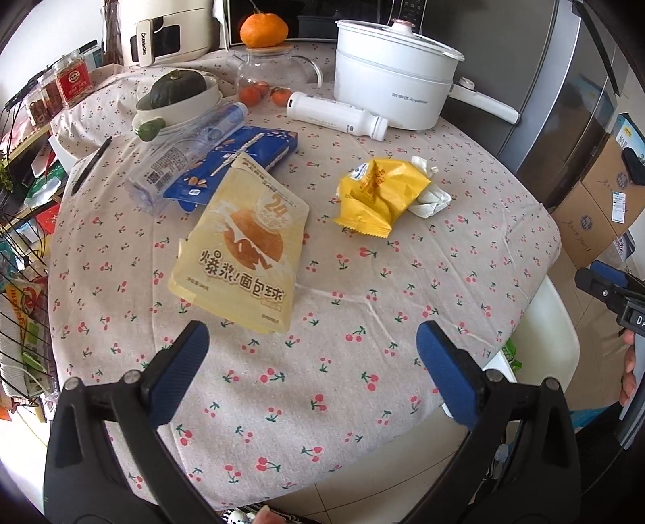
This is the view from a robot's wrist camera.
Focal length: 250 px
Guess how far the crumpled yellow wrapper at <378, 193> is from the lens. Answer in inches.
9.6 inches or so.
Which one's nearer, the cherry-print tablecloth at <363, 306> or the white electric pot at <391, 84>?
The cherry-print tablecloth is nearer.
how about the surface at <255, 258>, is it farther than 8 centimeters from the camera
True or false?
true
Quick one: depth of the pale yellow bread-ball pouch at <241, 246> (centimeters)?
Somewhere near 18.1 centimeters.
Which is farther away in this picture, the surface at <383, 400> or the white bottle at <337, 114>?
I think the white bottle at <337, 114>.
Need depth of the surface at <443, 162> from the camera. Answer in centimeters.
35.1 centimeters.
